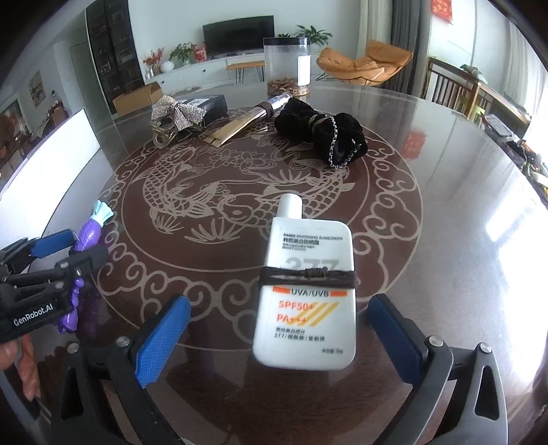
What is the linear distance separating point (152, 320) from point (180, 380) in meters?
0.045

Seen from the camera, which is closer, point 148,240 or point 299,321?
point 299,321

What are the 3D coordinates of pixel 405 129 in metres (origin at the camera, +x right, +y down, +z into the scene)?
(0.195, -0.162, 0.250)

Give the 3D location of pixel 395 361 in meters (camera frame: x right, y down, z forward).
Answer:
(0.052, 0.056, 0.070)

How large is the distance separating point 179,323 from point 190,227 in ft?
0.255

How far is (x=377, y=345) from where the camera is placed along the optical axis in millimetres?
97

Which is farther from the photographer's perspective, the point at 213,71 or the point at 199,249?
the point at 213,71

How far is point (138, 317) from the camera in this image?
4.30 inches

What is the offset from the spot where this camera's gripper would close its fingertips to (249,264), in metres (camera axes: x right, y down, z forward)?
(-0.019, -0.018, 0.002)

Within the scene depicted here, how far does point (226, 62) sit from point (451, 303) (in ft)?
9.437

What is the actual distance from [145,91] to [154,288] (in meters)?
2.949

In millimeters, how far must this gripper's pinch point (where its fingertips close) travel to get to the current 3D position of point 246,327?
32

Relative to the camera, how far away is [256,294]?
0.391 ft

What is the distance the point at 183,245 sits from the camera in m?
0.141

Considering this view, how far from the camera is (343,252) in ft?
0.364

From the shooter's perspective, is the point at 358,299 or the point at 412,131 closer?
the point at 358,299

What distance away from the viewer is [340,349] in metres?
0.082

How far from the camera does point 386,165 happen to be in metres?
0.190

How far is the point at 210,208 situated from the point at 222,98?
0.205 metres

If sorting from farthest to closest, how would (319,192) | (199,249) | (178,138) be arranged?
(178,138)
(319,192)
(199,249)

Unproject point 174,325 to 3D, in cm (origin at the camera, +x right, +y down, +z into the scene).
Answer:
(-5.0, 4.4, 8.7)

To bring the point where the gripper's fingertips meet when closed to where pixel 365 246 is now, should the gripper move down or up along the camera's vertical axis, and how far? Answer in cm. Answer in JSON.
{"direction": "up", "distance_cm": 2.9}

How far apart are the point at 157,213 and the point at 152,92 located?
9.588 ft

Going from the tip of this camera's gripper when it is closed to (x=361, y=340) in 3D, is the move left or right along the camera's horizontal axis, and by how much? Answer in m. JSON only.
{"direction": "right", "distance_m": 0.045}

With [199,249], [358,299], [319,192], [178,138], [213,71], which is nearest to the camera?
[358,299]

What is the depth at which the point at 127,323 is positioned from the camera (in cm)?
10.6

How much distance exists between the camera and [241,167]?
19.1 cm
